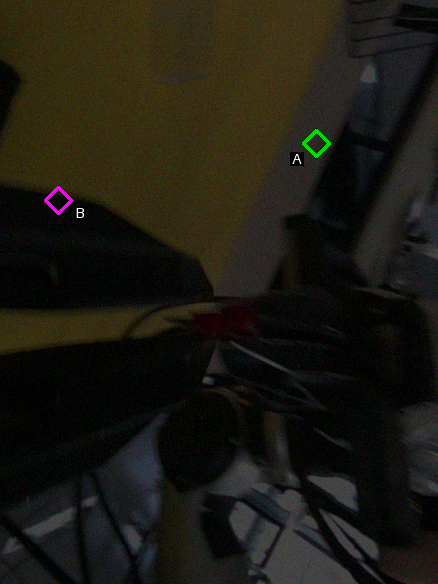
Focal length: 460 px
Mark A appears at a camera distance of twenty-six inches.
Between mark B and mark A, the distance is twenty-five inches.
